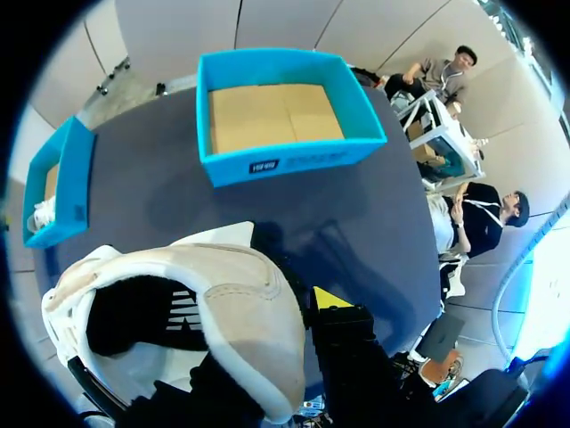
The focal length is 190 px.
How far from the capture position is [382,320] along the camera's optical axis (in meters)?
0.46

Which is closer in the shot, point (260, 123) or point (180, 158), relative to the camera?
point (180, 158)

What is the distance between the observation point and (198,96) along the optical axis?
251 mm

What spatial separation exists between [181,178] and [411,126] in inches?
59.99

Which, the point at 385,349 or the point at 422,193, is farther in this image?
the point at 422,193

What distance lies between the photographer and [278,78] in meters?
0.43

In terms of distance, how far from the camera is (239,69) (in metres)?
0.35

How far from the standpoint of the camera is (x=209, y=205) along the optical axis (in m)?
0.37

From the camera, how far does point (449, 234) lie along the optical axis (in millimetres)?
836

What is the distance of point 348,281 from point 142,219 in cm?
51.7

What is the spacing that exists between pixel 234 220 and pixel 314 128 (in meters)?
0.32

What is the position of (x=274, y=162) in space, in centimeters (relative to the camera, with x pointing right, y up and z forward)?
(-4.2, 10.5, 33.6)

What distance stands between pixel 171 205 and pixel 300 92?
46.7cm

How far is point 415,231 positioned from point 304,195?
39.8 centimetres

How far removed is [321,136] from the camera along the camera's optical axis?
18.30 inches

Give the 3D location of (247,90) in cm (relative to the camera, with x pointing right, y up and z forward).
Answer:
(-13.9, 35.9, 42.0)

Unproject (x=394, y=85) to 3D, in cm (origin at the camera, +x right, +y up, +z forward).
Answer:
(92.7, 128.3, 127.5)

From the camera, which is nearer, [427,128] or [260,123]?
[260,123]

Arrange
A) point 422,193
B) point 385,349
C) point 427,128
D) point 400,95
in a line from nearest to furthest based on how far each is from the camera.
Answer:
point 385,349, point 422,193, point 427,128, point 400,95

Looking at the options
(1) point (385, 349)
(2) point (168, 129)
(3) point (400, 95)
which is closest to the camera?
(2) point (168, 129)

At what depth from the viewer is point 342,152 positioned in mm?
373

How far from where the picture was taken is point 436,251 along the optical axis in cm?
56.0

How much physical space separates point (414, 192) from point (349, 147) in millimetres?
367
